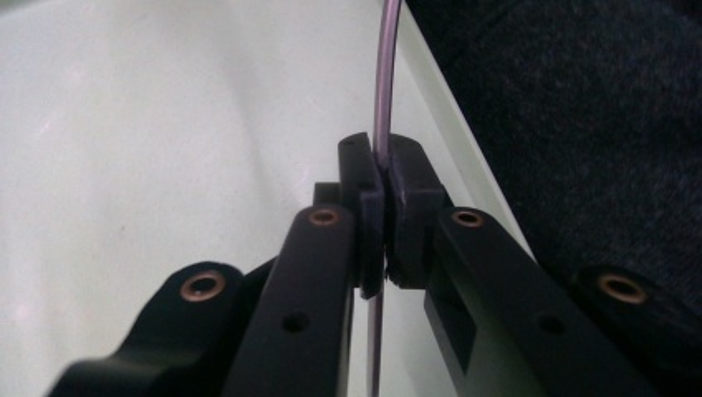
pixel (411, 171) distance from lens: 92 mm
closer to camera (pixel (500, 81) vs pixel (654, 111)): pixel (654, 111)
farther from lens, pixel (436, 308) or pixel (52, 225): pixel (52, 225)
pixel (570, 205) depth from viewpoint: 180 mm
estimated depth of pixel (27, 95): 204 mm
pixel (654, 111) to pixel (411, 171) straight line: 125 mm
